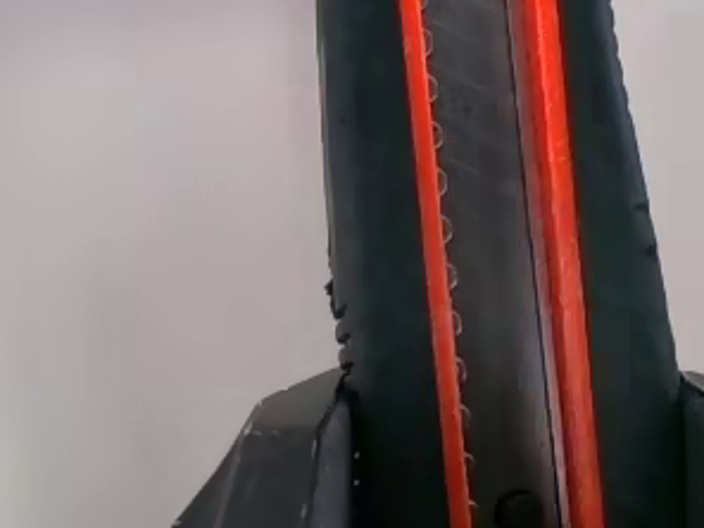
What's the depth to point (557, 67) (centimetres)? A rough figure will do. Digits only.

9

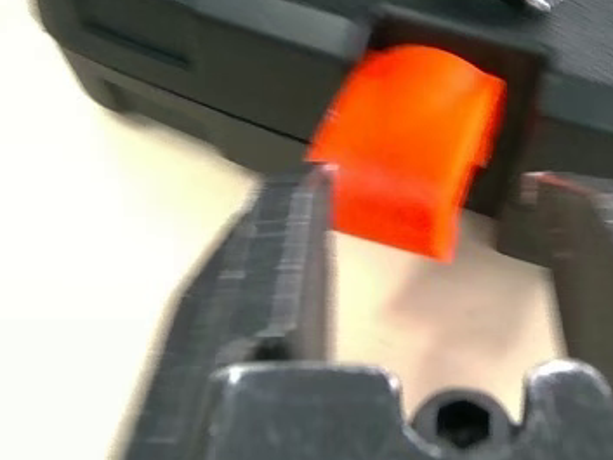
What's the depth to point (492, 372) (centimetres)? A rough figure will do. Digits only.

16

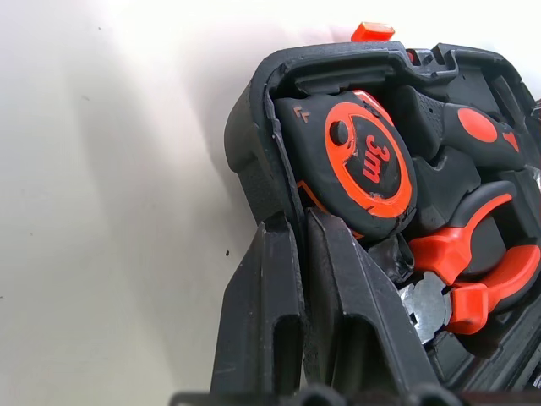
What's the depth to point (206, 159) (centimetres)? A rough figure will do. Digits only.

13

